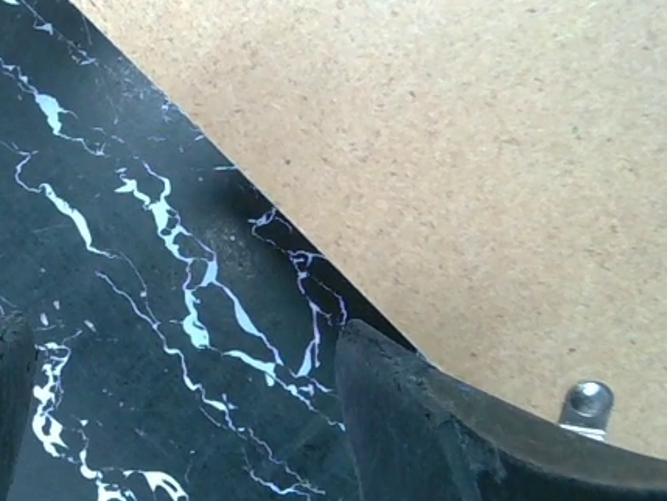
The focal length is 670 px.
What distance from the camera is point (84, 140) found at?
1.265 ft

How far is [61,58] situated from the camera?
0.389 metres

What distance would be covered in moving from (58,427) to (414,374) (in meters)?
0.322

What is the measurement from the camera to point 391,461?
115mm

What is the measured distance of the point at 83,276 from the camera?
37.9 centimetres

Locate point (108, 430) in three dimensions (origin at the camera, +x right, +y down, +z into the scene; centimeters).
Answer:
(-13.0, 10.4, 37.2)

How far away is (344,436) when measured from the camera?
37.9cm

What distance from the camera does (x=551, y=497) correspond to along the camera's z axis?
67 mm

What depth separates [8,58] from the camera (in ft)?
1.272

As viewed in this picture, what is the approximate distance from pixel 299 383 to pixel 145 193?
14.1 centimetres

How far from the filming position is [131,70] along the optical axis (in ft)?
1.284

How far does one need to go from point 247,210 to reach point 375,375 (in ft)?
0.900

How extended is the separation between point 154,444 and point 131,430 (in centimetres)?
1.6

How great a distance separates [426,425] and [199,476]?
0.307 meters

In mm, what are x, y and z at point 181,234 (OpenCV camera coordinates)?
(-89, -10, 384)

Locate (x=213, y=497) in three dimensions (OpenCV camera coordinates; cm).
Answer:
(-6.7, 13.9, 37.3)

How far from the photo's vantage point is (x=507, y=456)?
0.257ft
